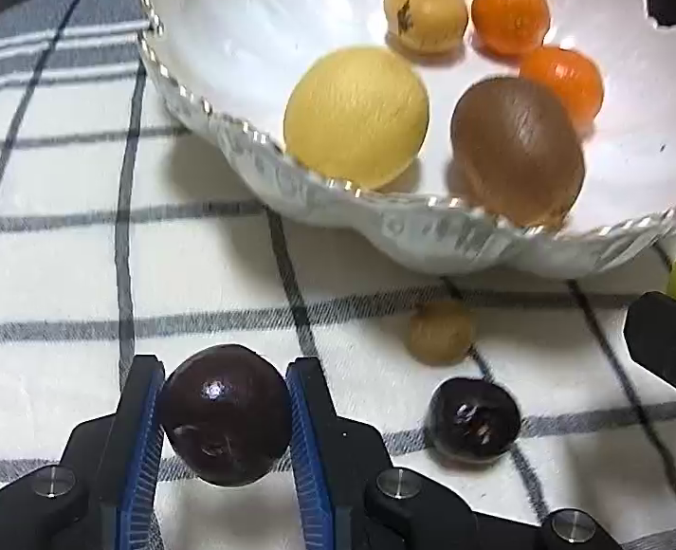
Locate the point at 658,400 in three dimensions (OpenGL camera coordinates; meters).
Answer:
(0.130, -0.051, -0.204)

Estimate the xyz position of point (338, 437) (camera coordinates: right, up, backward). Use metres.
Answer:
(0.001, -0.026, -0.091)

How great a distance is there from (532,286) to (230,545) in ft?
0.494

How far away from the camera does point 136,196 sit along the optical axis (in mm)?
233

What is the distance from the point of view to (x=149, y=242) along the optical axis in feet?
0.722

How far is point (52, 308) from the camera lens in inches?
7.66

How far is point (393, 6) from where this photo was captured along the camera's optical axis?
293mm

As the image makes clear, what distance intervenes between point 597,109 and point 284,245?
0.174 m

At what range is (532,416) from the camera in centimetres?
19.5

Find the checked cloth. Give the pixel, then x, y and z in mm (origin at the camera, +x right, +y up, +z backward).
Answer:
(5,284), at (-126, -6, -197)

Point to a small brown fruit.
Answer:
[438,332]

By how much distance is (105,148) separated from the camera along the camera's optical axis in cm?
24.9

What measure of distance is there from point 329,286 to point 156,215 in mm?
77

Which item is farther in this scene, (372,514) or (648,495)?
(648,495)

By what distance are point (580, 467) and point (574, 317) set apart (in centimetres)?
6.4

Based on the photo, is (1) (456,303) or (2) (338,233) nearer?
(1) (456,303)

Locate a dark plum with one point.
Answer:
(225, 414)

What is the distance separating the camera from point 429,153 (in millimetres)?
259

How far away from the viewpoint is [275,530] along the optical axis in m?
0.162

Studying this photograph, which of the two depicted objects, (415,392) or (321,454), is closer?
(321,454)
